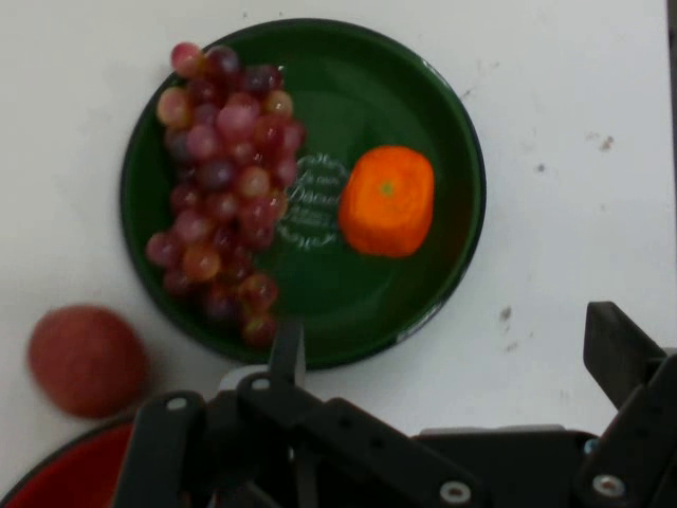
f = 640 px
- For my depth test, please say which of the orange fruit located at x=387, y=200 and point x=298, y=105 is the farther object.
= point x=298, y=105
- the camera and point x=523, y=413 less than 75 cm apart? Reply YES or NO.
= YES
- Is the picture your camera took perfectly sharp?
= No, it looks somewhat soft and blurry, though the objects are still recognisable.
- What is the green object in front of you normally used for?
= Holding or serving food.
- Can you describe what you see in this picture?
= My dark gripper is above a white surface with a green plate holding a bunch of grapes and an orange fruit, next to a reddish round fruit and part of a red dish.
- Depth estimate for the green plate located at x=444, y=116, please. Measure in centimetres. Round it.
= 40
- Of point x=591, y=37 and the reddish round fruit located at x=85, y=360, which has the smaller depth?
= reddish round fruit located at x=85, y=360
